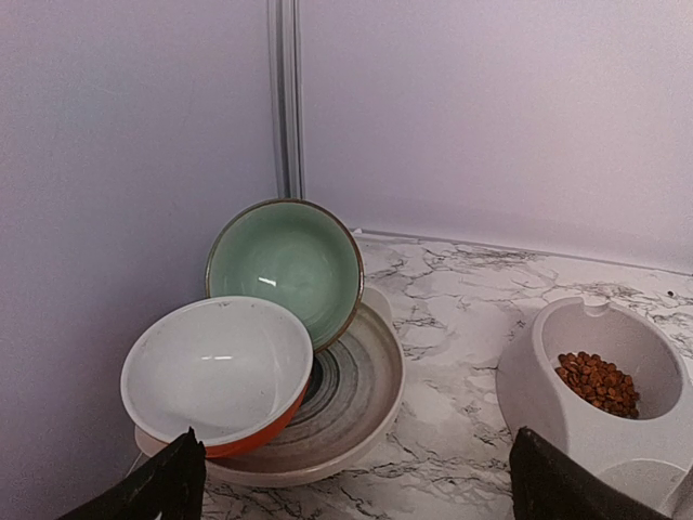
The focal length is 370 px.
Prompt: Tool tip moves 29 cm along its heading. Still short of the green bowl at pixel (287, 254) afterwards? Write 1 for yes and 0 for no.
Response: 0

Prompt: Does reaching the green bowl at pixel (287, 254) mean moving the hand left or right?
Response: Left.

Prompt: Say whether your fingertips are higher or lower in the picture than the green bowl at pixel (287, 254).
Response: Lower.

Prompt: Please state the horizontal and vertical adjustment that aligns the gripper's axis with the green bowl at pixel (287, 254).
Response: 5.4 cm left, 2.4 cm down.

